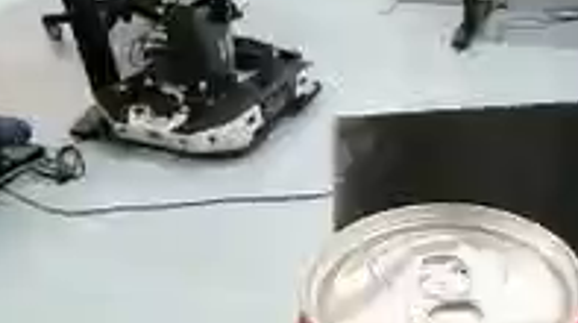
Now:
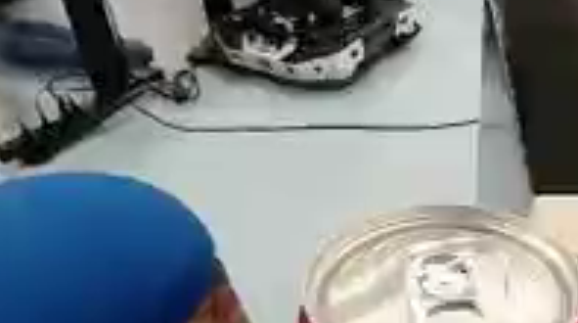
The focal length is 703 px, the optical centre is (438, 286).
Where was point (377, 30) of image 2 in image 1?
[274, 94]
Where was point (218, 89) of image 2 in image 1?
[104, 165]
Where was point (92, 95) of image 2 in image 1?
out of view
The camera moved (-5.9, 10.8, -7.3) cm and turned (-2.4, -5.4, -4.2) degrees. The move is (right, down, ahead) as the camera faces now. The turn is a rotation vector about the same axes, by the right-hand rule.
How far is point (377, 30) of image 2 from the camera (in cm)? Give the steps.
In image 1: (274, 94)
Lens distortion: small
With the camera's turn undone = (274, 94) rotated by (2.4, 5.4, 4.2) degrees = (356, 56)
Parallax in y = 56 − 30 = 26 px
Pixels from centre = 56 − 286 = -230 px
Depth = (focal length × move down − pixels from centre × move ahead) / parallax = (703 × 10.8 − (-230) × (-7.3)) / 26 = (7592.4 − 1679) / 26 = 5913.4 / 26 = 227.4 cm
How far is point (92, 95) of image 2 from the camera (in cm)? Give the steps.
In image 1: out of view, so can't triangulate
Depth by eye ≈ 201.4 cm
